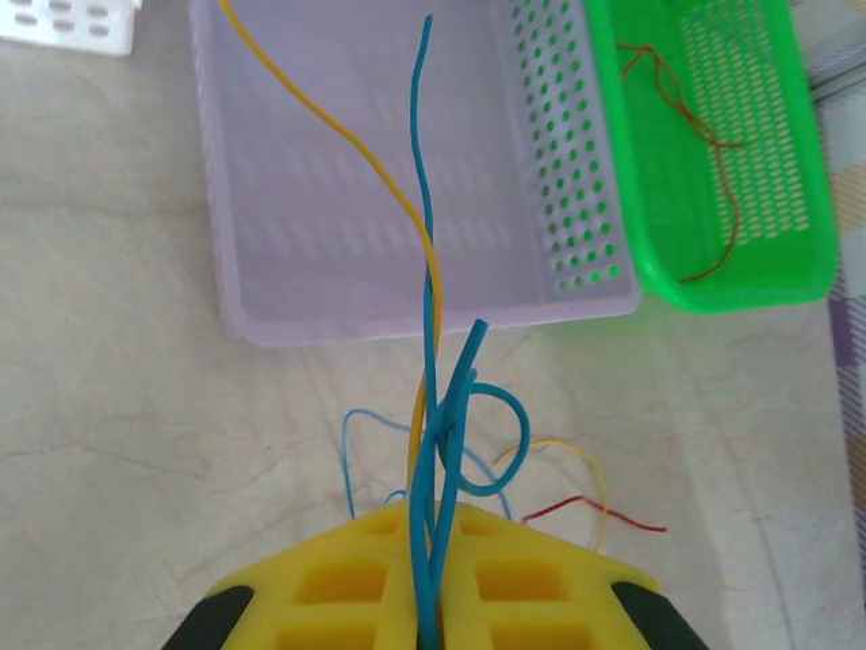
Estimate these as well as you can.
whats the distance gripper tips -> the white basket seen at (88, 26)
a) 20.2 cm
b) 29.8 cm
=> b
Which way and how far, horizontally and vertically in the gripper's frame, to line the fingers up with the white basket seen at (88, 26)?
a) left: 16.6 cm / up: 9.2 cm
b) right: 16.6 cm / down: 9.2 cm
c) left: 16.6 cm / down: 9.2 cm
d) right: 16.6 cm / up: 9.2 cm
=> a
